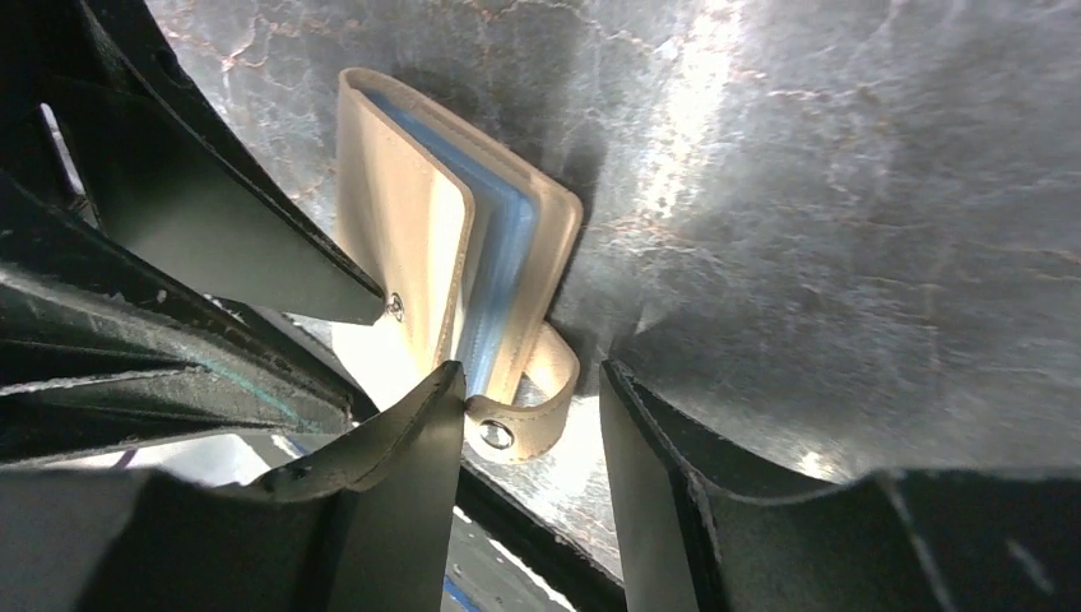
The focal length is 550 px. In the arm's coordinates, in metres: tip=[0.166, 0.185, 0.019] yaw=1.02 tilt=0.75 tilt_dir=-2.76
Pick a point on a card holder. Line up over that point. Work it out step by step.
Card holder: at (459, 222)
Going straight down, the gripper lands at: (551, 357)
Offset right in the image ~ -0.008 m
Offset up in the image ~ 0.044 m
Image right, in the arm's axes = (cos(yaw), sin(yaw)) = (cos(1.02), sin(1.02)) = (0.523, 0.852)
Image up, in the arm's axes = (-sin(yaw), cos(yaw)) = (-0.852, 0.523)
Move = offset right * image right + offset up * image up = -0.008 * (0.523, 0.852) + 0.044 * (-0.852, 0.523) = (-0.042, 0.016) m
Target = tip + move = (0.166, 0.185) + (-0.042, 0.016) = (0.124, 0.201) m
Distance to move = sqrt((-0.042)**2 + 0.016**2) = 0.045 m
Lined up already (within 0.02 m)? 0.045 >= 0.02, so no
